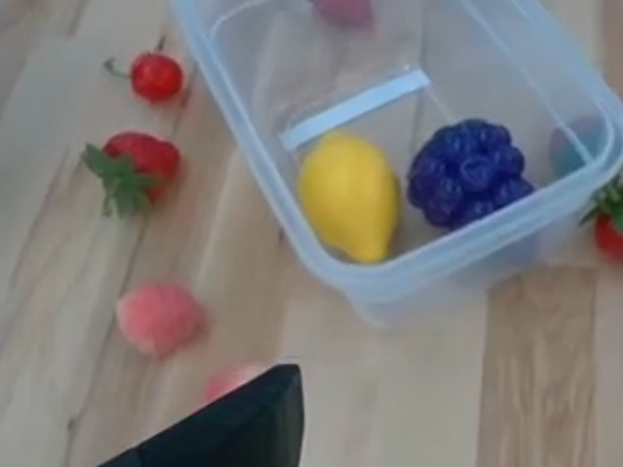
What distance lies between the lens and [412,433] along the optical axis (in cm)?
26.1

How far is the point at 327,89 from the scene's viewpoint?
1.164 ft

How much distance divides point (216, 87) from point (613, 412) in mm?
199

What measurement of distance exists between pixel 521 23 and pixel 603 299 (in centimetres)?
12.0

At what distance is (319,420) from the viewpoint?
0.27 meters

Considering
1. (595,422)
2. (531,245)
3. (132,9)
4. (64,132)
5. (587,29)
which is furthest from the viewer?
(132,9)

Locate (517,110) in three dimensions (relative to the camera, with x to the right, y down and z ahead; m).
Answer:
(0.088, -0.053, 0.279)

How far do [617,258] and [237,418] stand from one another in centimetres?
24.5

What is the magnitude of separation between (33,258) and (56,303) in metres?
0.03

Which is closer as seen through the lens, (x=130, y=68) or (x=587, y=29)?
(x=587, y=29)

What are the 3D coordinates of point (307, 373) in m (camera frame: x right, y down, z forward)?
(-0.001, 0.059, 0.282)

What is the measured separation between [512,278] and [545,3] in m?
0.17

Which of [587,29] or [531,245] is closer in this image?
[531,245]

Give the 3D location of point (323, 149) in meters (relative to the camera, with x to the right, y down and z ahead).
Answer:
(0.006, -0.036, 0.290)

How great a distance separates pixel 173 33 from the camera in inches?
15.57

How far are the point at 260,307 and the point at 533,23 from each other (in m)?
0.16

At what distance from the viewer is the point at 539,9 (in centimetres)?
25.1

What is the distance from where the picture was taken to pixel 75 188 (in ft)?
1.16

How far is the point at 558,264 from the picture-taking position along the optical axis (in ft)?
0.93

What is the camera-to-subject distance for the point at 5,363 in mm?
310

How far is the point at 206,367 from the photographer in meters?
0.29

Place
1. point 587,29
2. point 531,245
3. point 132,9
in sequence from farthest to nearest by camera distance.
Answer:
point 132,9
point 587,29
point 531,245

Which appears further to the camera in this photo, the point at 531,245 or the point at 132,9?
the point at 132,9
